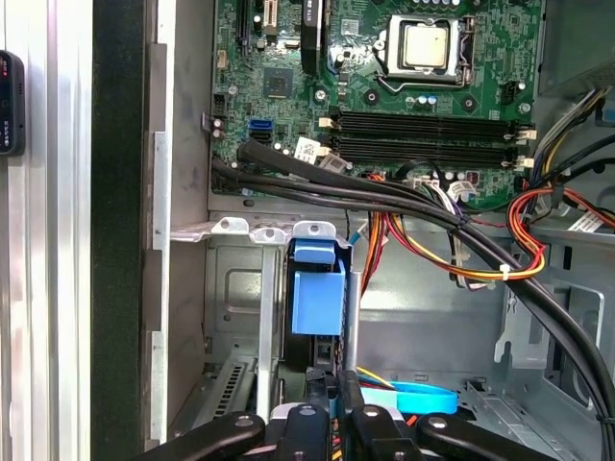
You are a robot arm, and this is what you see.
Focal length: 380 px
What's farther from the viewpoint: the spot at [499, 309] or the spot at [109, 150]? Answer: the spot at [499, 309]
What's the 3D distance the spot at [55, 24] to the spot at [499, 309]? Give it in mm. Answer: roughly 427 millimeters
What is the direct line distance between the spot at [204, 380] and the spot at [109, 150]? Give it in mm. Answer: roughly 207 millimeters
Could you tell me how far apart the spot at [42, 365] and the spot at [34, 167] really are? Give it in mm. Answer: roughly 166 millimeters
